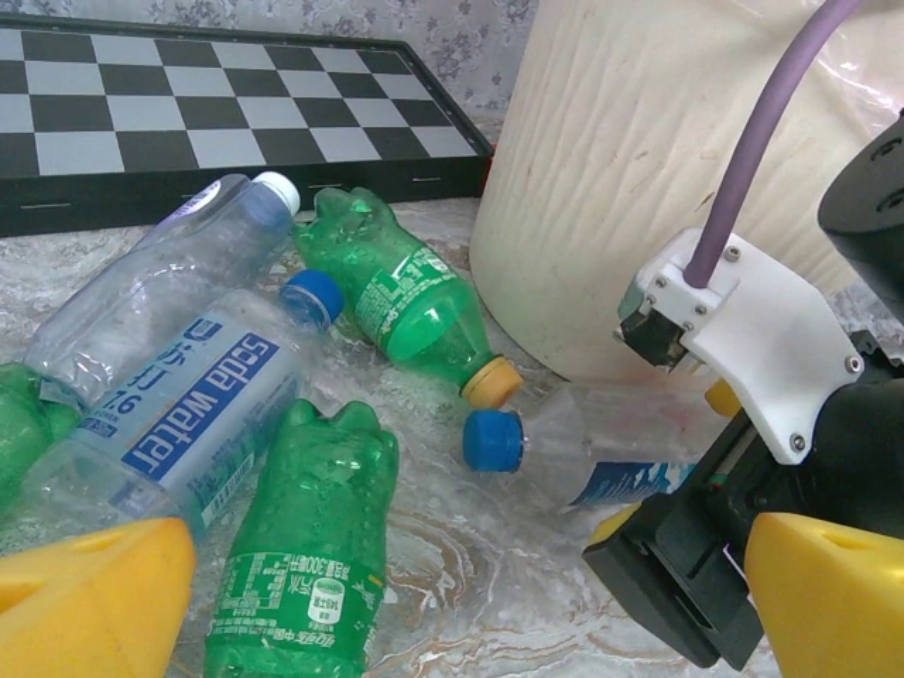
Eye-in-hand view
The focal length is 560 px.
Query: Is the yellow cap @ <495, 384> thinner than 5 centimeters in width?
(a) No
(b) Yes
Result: (b)
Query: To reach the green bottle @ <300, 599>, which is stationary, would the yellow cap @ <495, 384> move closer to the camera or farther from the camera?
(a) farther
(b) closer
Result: (b)
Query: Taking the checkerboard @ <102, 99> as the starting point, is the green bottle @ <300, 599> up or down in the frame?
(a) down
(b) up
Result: (a)
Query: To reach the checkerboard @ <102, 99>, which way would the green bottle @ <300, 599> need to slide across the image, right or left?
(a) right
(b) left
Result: (b)
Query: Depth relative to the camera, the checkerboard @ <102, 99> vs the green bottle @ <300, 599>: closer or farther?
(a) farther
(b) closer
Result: (a)
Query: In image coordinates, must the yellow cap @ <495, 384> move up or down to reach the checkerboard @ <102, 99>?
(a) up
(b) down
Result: (a)
